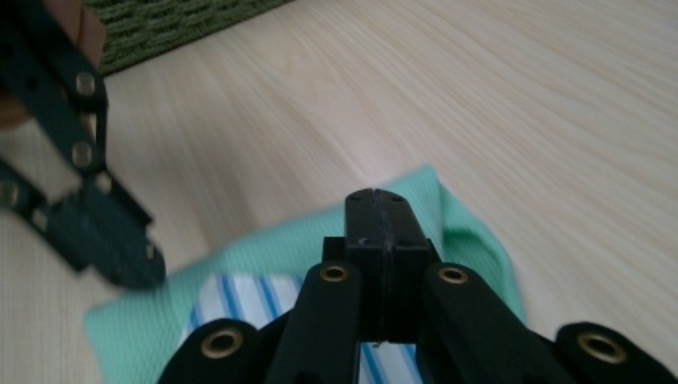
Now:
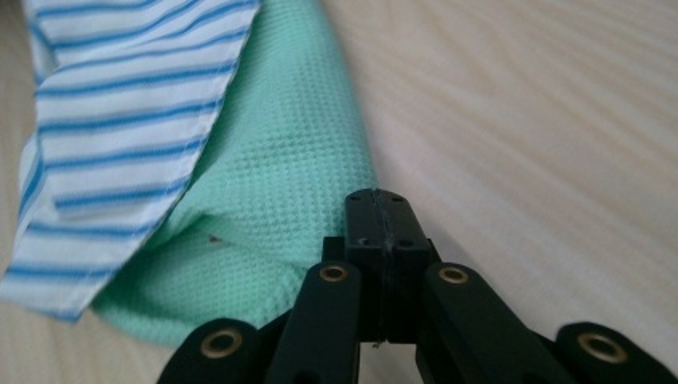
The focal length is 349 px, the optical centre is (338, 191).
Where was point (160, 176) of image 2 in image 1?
out of view
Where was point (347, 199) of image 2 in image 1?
on the gripper
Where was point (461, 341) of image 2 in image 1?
on the gripper
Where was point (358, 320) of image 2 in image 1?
on the gripper
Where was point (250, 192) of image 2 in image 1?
out of view
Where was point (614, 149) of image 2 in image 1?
out of view
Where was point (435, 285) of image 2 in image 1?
on the gripper
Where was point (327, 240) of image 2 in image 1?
on the gripper
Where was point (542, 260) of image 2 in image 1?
out of view
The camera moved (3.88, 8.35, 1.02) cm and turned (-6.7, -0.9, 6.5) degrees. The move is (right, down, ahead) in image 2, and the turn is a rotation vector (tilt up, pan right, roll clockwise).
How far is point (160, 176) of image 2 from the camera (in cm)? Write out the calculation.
In image 1: out of view, so can't triangulate
Depth by eye ≈ 12.5 cm
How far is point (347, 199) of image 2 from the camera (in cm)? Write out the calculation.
In image 1: it moves with the camera, so can't triangulate
Depth by eye ≈ 9.1 cm
